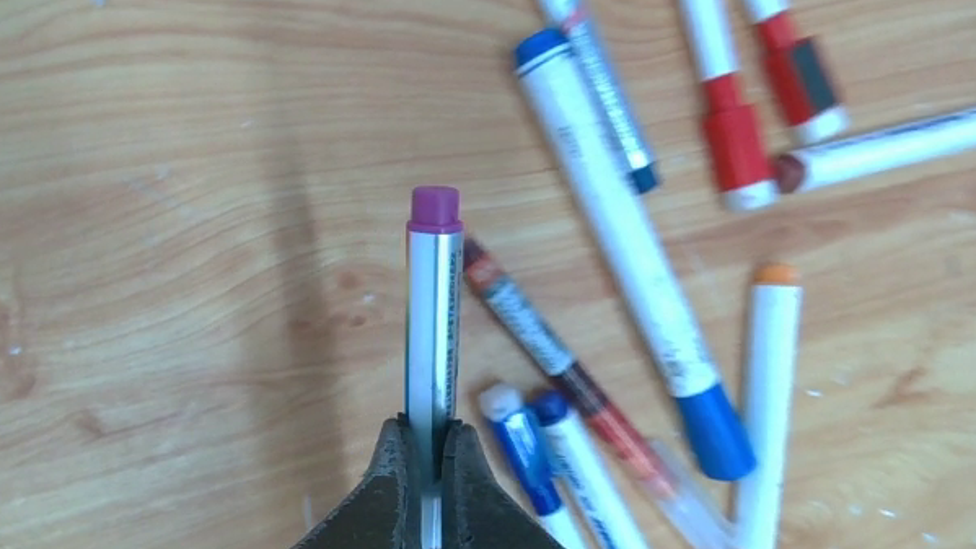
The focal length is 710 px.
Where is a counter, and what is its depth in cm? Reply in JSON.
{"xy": [64, 285], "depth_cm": 18.1}
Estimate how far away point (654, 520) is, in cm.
22.5
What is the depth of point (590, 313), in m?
0.21
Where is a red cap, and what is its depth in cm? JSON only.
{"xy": [729, 142], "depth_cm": 21.0}
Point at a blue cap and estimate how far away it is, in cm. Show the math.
Location: (716, 432)
Edges: (689, 445), (741, 426)
Apparent span = √((741 − 689)² + (445 − 426)²) = 55 px
Actual span ≈ 1.6 cm
Distance from the camera = focal length × actual span ÷ apparent span = 710 × 1.6 ÷ 55 = 20.7 cm
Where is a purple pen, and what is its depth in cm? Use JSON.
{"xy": [434, 310], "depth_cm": 12.7}
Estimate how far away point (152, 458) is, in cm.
18.9
